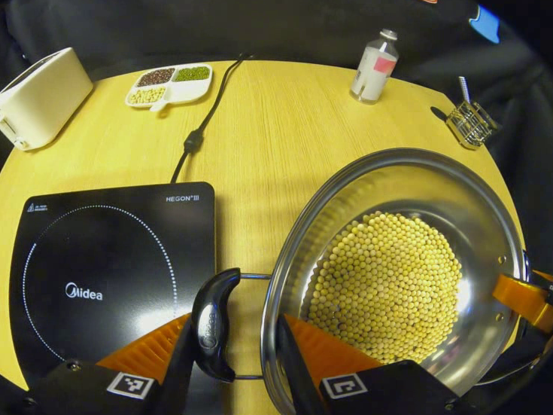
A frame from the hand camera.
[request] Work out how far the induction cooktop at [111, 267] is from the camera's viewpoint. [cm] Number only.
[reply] 18.5
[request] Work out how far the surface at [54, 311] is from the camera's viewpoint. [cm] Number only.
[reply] 14.7
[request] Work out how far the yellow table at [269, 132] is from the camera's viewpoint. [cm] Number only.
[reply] 34.5
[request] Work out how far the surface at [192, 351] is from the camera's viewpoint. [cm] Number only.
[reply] 10.5
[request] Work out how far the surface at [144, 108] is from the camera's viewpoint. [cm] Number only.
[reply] 34.9
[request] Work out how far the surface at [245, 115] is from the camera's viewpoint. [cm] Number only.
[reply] 35.7
